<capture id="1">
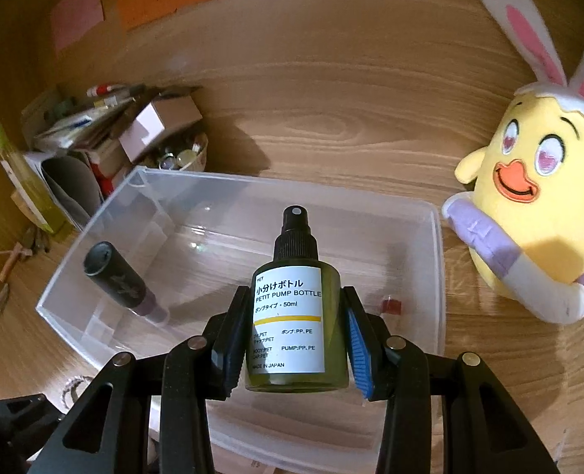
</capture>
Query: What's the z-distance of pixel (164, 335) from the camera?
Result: 186 mm
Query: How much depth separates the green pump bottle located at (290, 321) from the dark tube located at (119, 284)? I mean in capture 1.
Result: 40 mm
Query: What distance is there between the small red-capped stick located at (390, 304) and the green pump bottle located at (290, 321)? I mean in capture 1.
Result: 112 mm
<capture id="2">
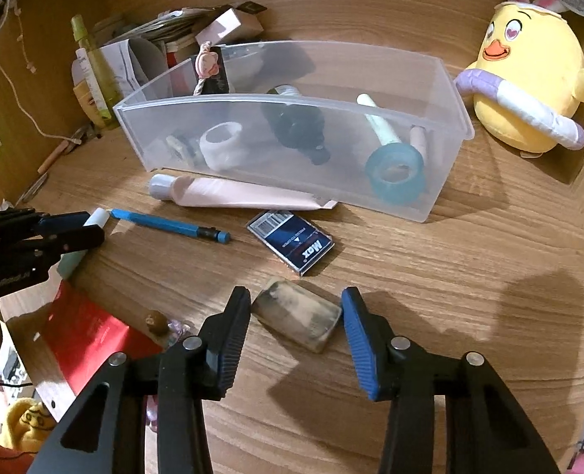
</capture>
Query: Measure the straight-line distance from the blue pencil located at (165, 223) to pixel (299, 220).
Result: 97 mm
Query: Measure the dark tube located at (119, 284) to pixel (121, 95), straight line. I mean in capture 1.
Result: 239 mm
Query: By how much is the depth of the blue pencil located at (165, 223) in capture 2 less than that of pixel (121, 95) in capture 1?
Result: 51 mm
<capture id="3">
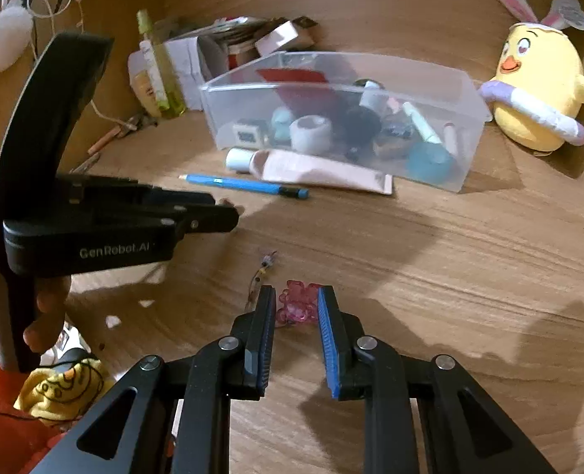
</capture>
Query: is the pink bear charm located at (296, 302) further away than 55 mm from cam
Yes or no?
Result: yes
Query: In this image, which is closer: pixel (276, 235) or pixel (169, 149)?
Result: pixel (276, 235)
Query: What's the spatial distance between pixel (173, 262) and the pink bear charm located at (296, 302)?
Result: 103 mm
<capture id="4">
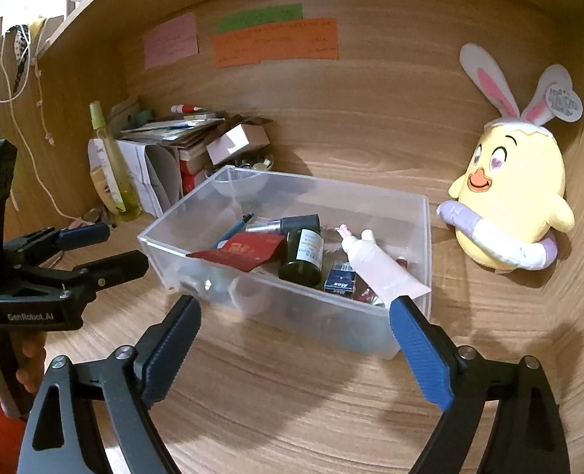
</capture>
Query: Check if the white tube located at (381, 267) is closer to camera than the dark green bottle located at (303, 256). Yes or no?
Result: yes
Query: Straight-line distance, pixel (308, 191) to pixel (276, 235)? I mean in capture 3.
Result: 45 mm
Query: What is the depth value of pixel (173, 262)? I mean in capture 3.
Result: 173 mm
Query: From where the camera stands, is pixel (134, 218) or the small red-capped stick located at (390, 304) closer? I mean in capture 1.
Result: the small red-capped stick located at (390, 304)
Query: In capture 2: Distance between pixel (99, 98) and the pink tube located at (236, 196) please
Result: 342 mm
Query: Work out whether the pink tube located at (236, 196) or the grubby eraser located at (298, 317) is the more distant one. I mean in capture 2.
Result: the pink tube
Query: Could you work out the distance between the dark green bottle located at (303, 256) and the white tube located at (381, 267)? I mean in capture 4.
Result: 73 mm
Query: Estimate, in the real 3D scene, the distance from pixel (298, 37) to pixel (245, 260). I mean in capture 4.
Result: 316 mm
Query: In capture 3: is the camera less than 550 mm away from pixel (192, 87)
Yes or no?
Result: yes
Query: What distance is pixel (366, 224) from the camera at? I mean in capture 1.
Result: 182 mm
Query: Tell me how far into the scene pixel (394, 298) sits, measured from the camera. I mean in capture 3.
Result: 134 mm
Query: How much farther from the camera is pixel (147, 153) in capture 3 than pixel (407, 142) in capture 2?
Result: 200 mm
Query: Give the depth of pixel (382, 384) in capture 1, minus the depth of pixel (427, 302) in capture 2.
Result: -60 mm
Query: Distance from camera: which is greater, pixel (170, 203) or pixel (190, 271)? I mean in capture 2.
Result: pixel (170, 203)
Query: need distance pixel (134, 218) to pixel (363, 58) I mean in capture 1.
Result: 260 mm
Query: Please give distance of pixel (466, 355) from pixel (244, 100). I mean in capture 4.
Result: 431 mm
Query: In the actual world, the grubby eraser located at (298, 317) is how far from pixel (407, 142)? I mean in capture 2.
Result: 100 mm
